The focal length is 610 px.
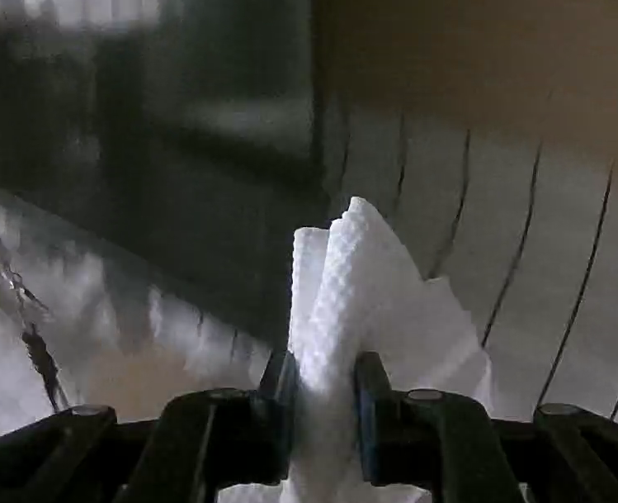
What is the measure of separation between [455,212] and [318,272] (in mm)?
279

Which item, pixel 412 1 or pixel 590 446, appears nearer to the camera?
pixel 590 446

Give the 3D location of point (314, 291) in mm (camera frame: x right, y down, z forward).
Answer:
(1, 9, 133)

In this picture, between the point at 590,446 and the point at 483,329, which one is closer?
the point at 590,446

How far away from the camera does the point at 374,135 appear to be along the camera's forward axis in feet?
1.348

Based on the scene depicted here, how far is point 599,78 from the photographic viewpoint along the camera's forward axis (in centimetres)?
29.6

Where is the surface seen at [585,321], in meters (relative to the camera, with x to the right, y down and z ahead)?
(0.166, 0.043, 0.343)

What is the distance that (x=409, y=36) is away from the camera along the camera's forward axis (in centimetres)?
35.8

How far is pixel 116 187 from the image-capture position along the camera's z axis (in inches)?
15.12

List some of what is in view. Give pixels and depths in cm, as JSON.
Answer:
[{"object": "white textured cloth", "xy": [346, 291], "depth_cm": 12.8}]

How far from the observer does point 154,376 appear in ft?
1.095

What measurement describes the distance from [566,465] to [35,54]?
0.421m

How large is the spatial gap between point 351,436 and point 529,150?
0.278 metres

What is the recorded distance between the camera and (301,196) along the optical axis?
286mm

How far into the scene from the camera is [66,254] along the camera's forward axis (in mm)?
545

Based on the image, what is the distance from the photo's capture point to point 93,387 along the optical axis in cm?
33.0

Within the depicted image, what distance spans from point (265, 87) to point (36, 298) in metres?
0.343

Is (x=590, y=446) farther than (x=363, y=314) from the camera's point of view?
No
